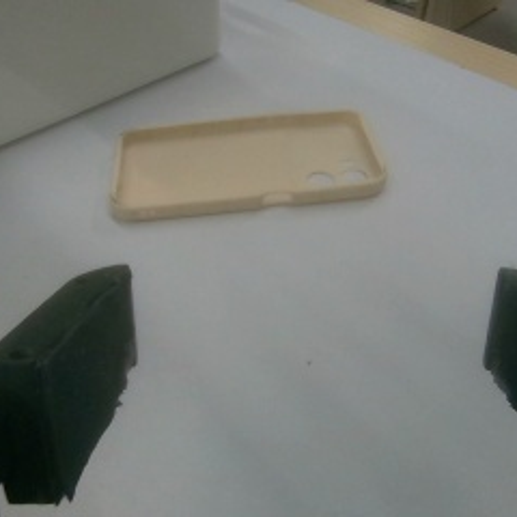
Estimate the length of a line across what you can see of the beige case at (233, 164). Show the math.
Physical span ≈ 16.7 cm
Edges: (114, 177), (376, 150)
Span in pixels = √((376 - 114)² + (177 - 150)²) = 263 px
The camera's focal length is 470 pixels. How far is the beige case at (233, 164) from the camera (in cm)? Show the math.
Distance from the camera = focal length · physical span / span in pixels = 470 · 16.7 / 263 = 29.8 cm
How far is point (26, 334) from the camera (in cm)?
7.1
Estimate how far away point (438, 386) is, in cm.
20.4
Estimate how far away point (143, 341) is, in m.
0.223
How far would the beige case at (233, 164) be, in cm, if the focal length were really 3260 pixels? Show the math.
Distance from the camera = focal length · physical span / span in pixels = 3260 · 16.7 / 263 = 207.0 cm
